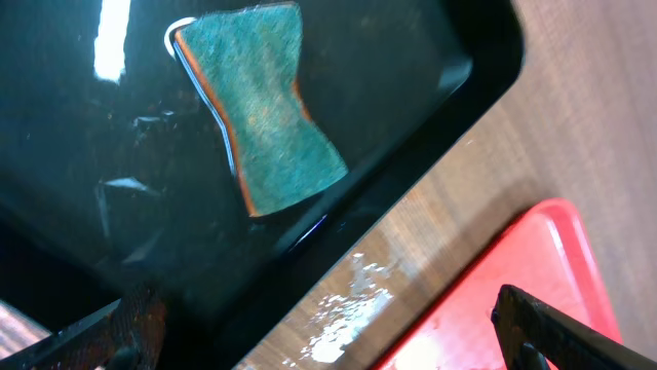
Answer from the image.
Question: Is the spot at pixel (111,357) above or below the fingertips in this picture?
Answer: In the picture, the spot at pixel (111,357) is below the fingertips.

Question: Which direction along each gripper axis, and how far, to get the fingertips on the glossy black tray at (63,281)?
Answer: In the end effector's own frame, reaching the glossy black tray at (63,281) takes a move of 11.8 centimeters to the left, 3.1 centimeters down and 4.2 centimeters forward.

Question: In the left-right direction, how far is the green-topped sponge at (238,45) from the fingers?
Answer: For the green-topped sponge at (238,45): 3.8 centimeters to the left.

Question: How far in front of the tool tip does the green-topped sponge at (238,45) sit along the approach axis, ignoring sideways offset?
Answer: I'd say 8.1 centimeters.

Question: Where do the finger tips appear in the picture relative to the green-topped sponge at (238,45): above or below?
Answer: The finger tips appear below the green-topped sponge at (238,45) in the picture.

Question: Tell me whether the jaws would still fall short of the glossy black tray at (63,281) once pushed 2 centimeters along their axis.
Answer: Yes

